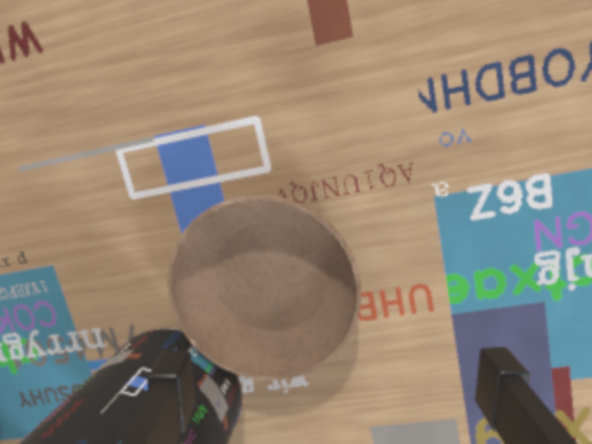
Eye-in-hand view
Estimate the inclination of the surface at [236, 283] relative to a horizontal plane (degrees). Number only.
0
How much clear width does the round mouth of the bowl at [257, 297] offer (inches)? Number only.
3
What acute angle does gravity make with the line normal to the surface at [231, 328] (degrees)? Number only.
32
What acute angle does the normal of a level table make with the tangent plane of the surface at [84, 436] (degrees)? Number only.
0
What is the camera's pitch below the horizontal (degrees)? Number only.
74
